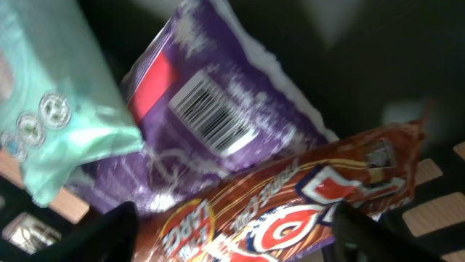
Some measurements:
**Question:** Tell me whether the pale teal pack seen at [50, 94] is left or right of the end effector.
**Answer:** Left

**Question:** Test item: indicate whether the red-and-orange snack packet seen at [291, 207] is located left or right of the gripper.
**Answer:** Right

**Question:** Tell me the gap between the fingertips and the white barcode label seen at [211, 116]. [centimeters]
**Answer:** 4.1 cm

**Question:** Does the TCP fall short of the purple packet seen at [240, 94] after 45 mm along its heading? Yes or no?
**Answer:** No

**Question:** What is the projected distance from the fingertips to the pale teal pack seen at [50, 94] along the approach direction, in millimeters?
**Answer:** 23 mm

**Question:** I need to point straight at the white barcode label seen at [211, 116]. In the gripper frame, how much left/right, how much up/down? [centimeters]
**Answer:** 0.9 cm to the left, then 3.5 cm up

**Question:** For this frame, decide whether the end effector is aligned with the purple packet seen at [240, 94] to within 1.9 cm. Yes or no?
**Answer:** No

